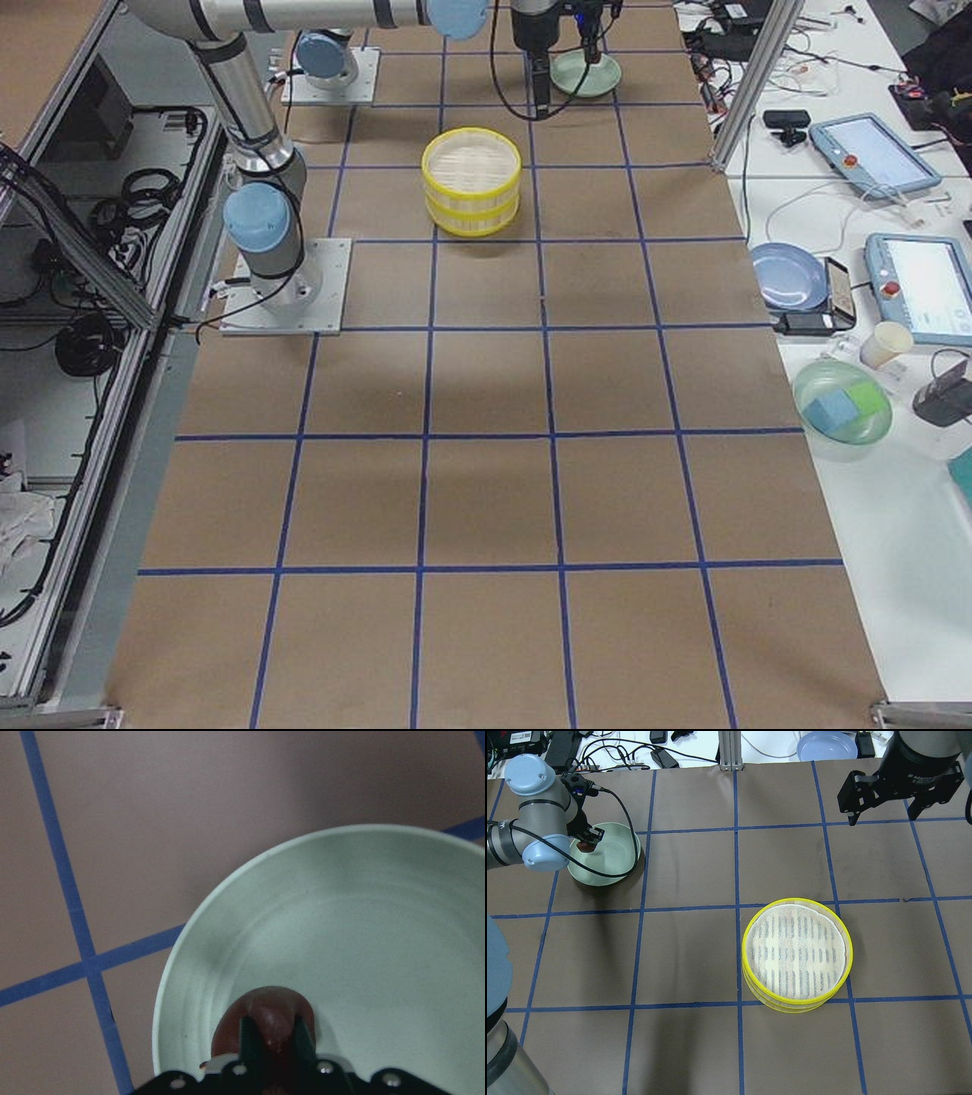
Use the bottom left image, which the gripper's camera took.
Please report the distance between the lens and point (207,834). 0.217 meters
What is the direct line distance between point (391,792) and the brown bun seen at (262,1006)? 0.141 meters
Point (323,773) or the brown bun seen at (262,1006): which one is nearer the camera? the brown bun seen at (262,1006)
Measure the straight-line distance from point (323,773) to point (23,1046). 0.258 meters
